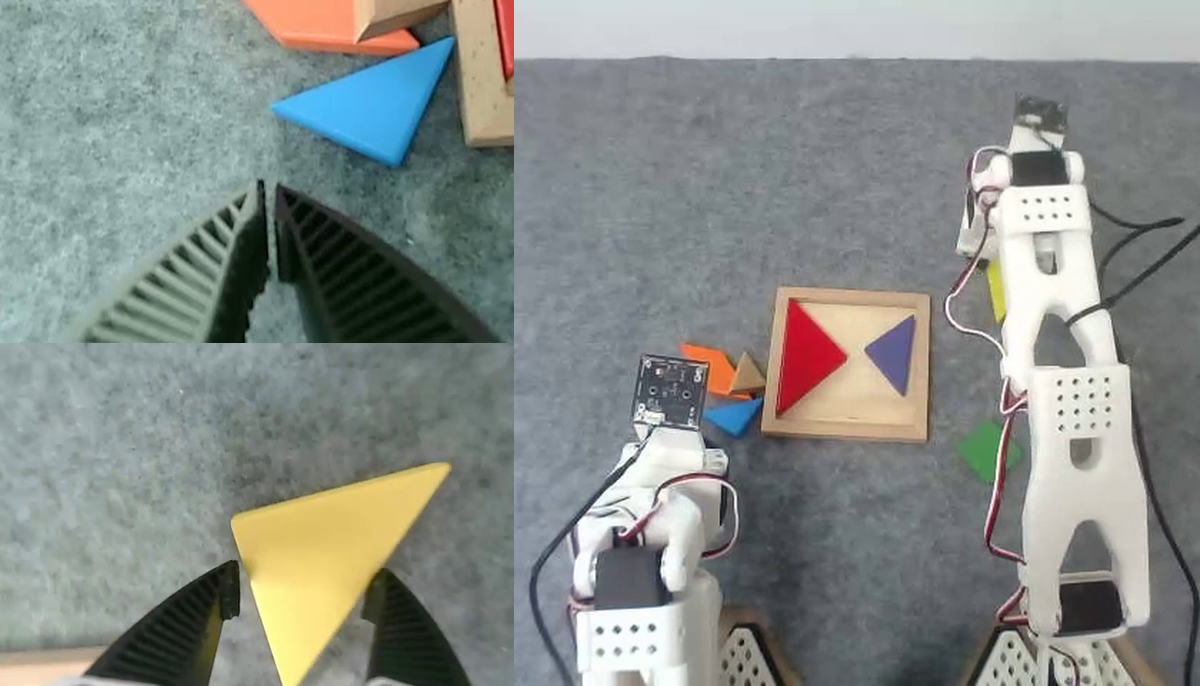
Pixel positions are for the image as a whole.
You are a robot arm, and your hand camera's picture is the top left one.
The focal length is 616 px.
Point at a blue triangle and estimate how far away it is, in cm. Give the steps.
Location: (375, 101)
Opposite edges: (361, 70), (397, 166)
Apparent size = √((397 − 361)² + (166 − 70)²) = 103 px
Real size ≈ 2.5 cm
Depth = focal length × real size ÷ apparent size = 616 × 2.5 ÷ 103 = 15.0 cm
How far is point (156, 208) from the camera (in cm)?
15.6
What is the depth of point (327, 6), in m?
0.16
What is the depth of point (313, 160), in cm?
15.5
